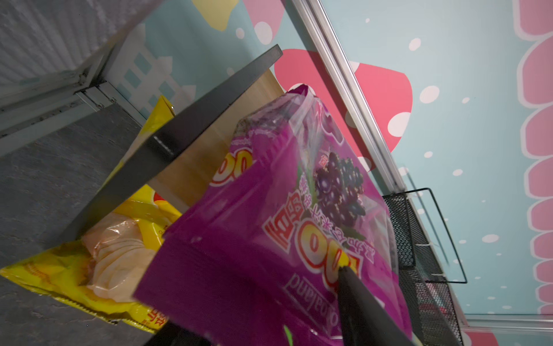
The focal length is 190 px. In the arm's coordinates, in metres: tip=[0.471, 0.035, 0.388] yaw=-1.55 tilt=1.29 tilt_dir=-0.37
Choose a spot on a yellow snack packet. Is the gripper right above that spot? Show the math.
Yellow snack packet: at (52, 274)
Where the gripper would land: (129, 299)
Gap right in the picture ≈ -0.059 m
Gap up in the picture ≈ 0.013 m
Picture right, in the arm's axes = (cos(yaw), sin(yaw)) = (cos(-1.55), sin(-1.55)) = (0.021, -1.000)
Picture up, in the arm's axes = (-sin(yaw), cos(yaw)) = (1.000, 0.021)
Move = gap right × picture right + gap up × picture up = -0.059 × (0.021, -1.000) + 0.013 × (1.000, 0.021) = (0.012, 0.059) m
Target = tip + move = (0.471, 0.035) + (0.012, 0.059) = (0.483, 0.094) m
Distance to move = √(0.012² + 0.059²) = 0.060 m
Lined up (within 0.02 m)? 0.060 ≥ 0.02, so no
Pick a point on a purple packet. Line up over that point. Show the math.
Purple packet: at (289, 218)
Where the gripper would land: (129, 299)
Gap right in the picture ≈ -0.021 m (measured in the arm's xy plane; from this camera angle, the point appears right of the landing spot)
Gap up in the picture ≈ 0.016 m
Picture right, in the arm's axes = (cos(yaw), sin(yaw)) = (cos(-1.55), sin(-1.55)) = (0.021, -1.000)
Picture up, in the arm's axes = (-sin(yaw), cos(yaw)) = (1.000, 0.021)
Move = gap right × picture right + gap up × picture up = -0.021 × (0.021, -1.000) + 0.016 × (1.000, 0.021) = (0.016, 0.021) m
Target = tip + move = (0.471, 0.035) + (0.016, 0.021) = (0.487, 0.056) m
Distance to move = √(0.016² + 0.021²) = 0.026 m
Already lined up (within 0.02 m)? 0.026 ≥ 0.02, so no
